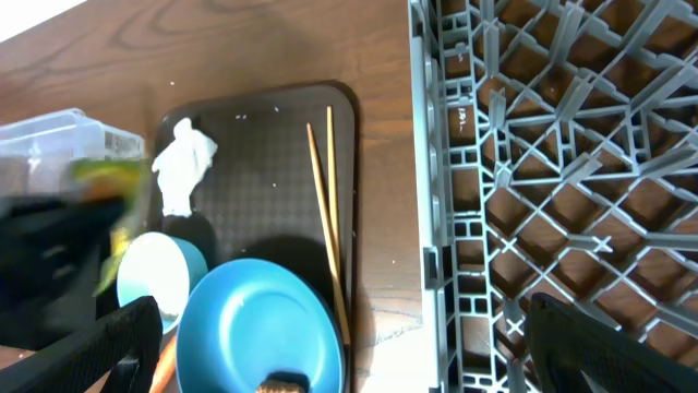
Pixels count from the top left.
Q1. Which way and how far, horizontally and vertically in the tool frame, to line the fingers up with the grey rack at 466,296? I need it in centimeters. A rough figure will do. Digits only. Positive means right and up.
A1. (11, -14)

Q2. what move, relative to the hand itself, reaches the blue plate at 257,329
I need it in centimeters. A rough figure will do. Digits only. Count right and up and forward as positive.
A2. (-10, -24, 23)

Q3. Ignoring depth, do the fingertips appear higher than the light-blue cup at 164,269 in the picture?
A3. no

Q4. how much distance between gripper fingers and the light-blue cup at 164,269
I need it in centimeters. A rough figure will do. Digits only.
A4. 44

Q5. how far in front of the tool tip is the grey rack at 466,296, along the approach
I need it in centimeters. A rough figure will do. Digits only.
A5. 18

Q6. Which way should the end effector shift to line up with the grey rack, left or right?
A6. right

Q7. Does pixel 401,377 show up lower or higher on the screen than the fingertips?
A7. lower

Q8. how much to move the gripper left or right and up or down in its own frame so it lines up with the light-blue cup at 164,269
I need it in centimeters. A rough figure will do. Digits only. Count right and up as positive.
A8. (-24, -21)

